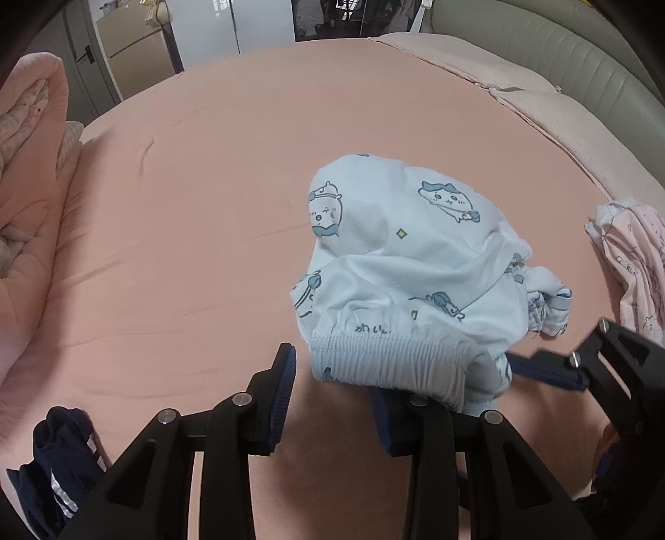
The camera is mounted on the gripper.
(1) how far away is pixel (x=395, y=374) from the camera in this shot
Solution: ~9.1 centimeters
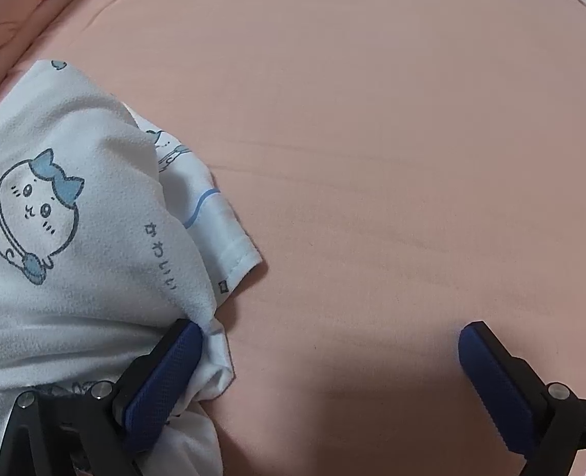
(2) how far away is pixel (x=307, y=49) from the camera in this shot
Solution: ~18.0 centimeters
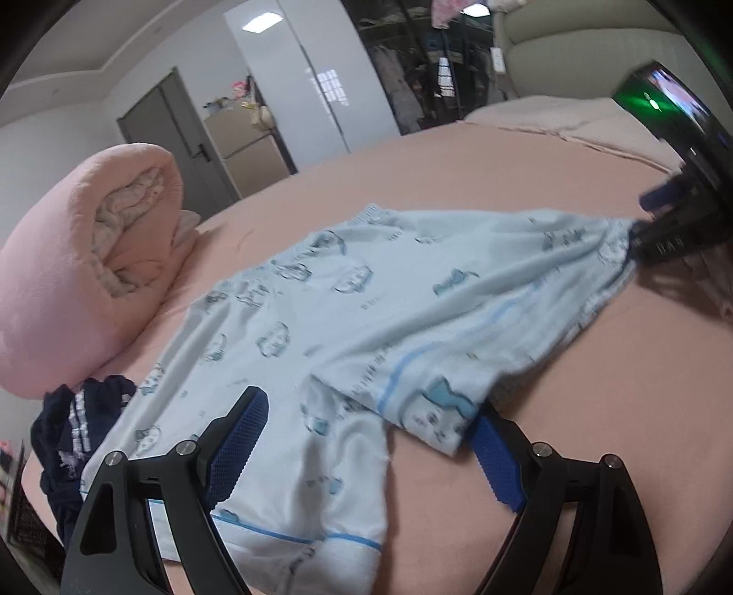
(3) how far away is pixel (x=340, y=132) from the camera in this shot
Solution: ~172.0 centimeters
